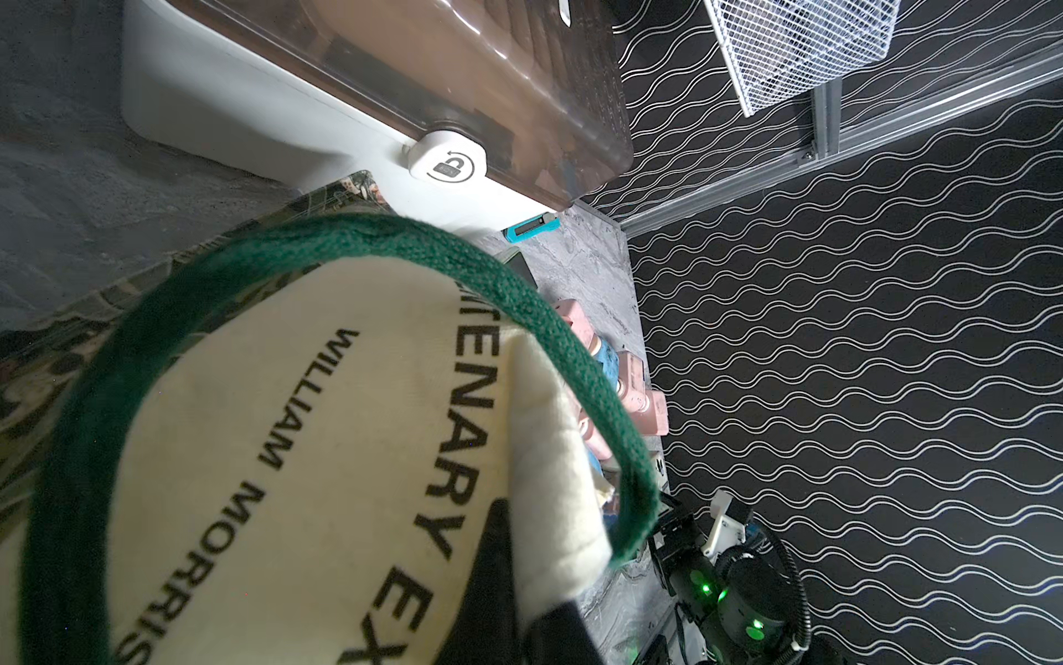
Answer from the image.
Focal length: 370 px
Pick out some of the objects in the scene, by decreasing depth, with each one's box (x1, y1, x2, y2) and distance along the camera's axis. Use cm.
- blue digital thermometer: [503, 212, 560, 243], 55.6 cm
- white wire basket: [704, 0, 899, 116], 31.2 cm
- white storage box: [123, 0, 632, 232], 23.7 cm

